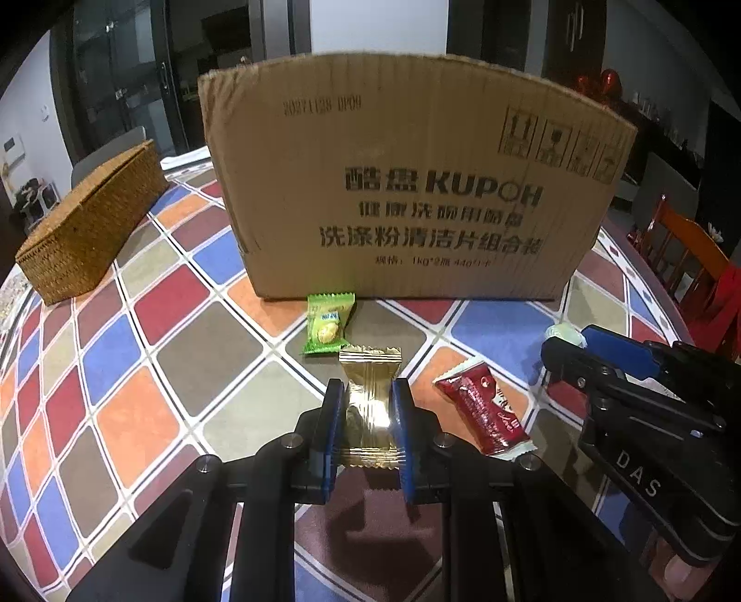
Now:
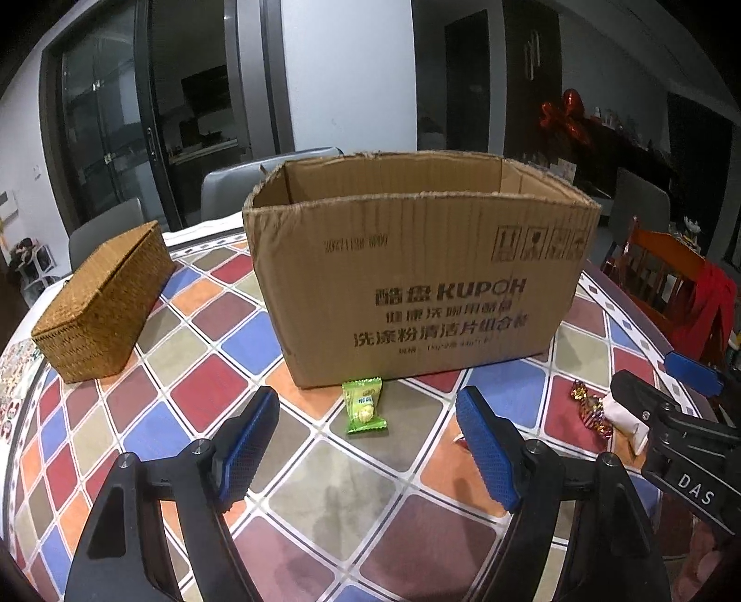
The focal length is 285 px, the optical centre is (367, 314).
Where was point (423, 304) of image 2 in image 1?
[408, 195]
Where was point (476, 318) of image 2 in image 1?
[476, 228]
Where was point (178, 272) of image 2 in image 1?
[170, 191]
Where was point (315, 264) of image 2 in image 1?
[272, 131]
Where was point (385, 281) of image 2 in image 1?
[358, 158]
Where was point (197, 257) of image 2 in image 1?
[192, 176]
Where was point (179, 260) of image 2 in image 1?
[174, 180]
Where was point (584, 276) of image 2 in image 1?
[605, 233]
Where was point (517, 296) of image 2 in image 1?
[530, 209]
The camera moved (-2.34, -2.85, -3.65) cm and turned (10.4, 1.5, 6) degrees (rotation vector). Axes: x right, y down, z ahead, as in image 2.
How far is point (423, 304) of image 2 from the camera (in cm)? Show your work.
Match in image 1: (408, 195)
Lens distortion: too large to triangulate
Estimated depth ≈ 17.3 cm
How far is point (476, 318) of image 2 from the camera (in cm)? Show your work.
Match in image 1: (476, 228)
Lens distortion: too large to triangulate
Estimated depth ≈ 18.8 cm
